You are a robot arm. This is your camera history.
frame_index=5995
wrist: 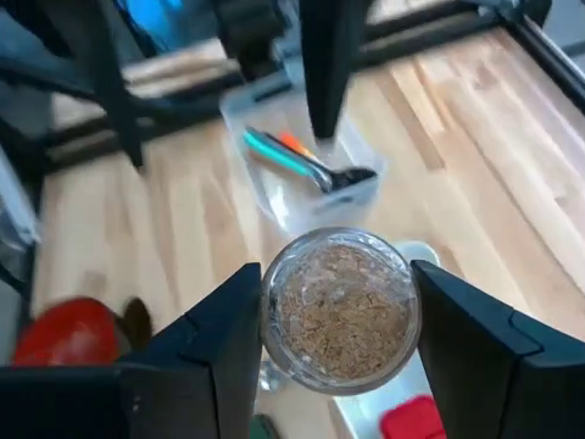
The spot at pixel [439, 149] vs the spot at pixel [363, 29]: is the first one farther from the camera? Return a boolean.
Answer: true
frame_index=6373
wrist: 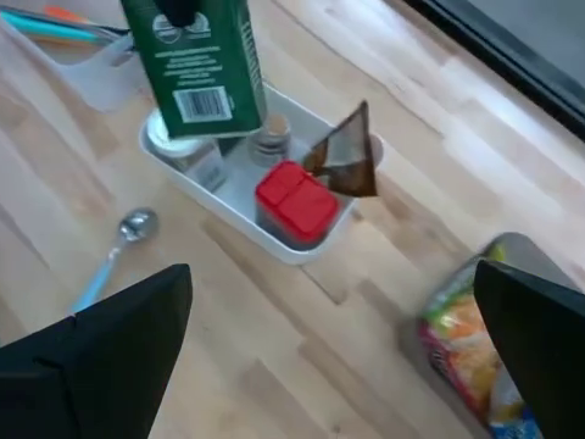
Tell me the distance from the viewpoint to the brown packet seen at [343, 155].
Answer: Somewhere near 36.2 centimetres.
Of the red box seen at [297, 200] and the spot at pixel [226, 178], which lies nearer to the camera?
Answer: The red box seen at [297, 200], by the look of it.
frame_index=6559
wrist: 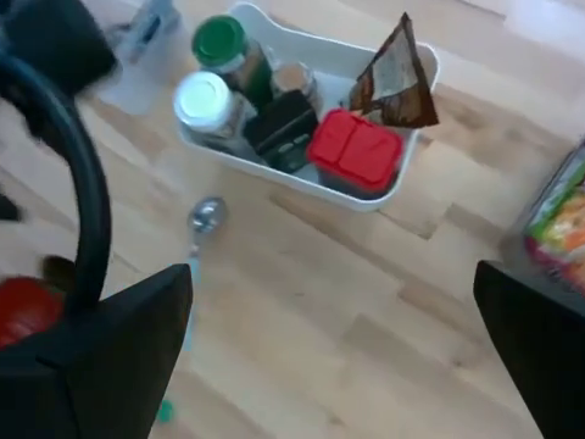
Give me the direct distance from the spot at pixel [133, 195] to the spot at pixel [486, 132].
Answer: About 36.1 centimetres.
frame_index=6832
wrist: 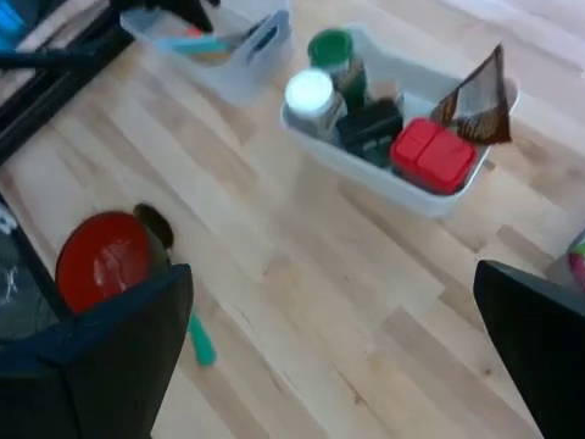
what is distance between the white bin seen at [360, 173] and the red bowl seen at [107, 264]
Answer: Roughly 29.2 centimetres in a straight line.
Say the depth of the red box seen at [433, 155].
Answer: 33.2 centimetres.
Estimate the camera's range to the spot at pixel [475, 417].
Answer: About 33.9 centimetres from the camera.
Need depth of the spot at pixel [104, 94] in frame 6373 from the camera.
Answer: The depth is 45.6 centimetres.
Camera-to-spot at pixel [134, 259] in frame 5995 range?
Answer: It's about 50.0 centimetres away.
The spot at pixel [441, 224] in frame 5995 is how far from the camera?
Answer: Approximately 44.3 centimetres.
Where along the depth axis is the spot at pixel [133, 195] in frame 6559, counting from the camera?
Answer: That's 42.7 centimetres.
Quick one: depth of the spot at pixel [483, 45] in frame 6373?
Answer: 48.8 centimetres or so.
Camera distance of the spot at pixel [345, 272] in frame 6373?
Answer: About 39.7 centimetres from the camera.
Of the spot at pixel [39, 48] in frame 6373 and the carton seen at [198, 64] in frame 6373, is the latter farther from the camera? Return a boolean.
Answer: false
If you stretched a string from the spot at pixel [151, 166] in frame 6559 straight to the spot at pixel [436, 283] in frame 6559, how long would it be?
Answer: Just about 31.2 centimetres.
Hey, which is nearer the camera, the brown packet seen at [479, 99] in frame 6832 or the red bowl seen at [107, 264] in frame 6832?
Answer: I'd say the brown packet.
